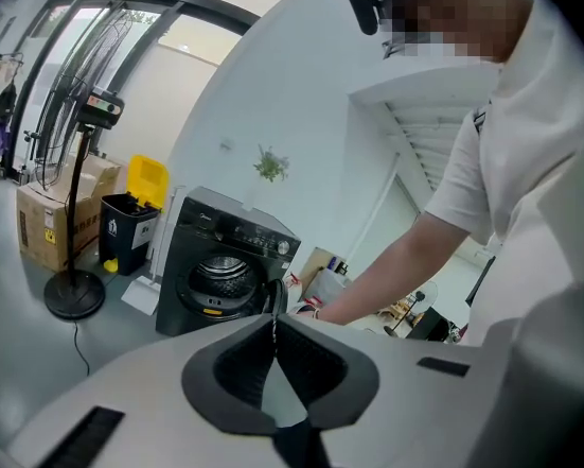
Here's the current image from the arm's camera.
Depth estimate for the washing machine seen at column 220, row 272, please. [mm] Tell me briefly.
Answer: Depth: 923 millimetres.
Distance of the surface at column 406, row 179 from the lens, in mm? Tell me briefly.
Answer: Around 2393 millimetres.
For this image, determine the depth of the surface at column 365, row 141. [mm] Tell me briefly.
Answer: 1668 millimetres from the camera.
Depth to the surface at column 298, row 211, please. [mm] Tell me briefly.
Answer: About 1582 millimetres.
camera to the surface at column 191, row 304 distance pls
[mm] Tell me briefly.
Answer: About 699 millimetres from the camera.
